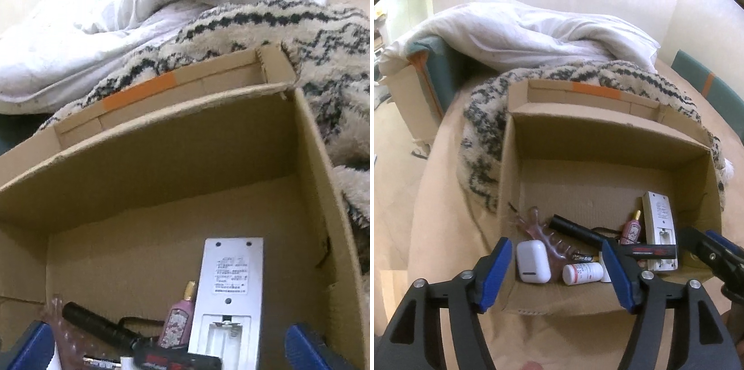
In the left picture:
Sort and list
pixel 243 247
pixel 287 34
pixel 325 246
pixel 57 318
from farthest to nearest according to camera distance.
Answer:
1. pixel 287 34
2. pixel 57 318
3. pixel 243 247
4. pixel 325 246

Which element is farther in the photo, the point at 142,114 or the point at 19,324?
the point at 142,114

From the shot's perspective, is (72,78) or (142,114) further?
(72,78)

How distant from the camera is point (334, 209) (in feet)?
0.371

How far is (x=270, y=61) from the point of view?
235mm

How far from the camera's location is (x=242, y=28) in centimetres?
33.2

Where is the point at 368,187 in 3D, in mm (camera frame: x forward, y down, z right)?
(165, -5, 128)

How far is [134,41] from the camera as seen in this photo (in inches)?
20.11

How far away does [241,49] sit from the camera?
1.086 feet

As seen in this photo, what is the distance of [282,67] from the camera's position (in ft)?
0.489

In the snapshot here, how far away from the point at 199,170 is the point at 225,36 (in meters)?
0.238

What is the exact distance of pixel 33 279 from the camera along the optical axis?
25.5 centimetres

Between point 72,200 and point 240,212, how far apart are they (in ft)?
0.477

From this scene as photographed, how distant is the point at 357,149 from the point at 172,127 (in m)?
0.146

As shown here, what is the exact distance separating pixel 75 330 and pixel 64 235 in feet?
0.355

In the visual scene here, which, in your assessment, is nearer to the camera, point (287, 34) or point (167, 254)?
point (167, 254)

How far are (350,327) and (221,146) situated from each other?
135 millimetres

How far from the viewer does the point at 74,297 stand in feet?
0.810

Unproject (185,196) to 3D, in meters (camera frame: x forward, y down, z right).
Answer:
(0.248, 0.010, 0.000)

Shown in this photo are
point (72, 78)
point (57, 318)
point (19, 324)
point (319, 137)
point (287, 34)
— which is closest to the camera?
point (319, 137)

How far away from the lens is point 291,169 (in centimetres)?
21.5

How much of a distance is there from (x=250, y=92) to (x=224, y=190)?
0.111 meters

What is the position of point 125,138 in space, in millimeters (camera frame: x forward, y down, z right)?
(171, -30, -37)
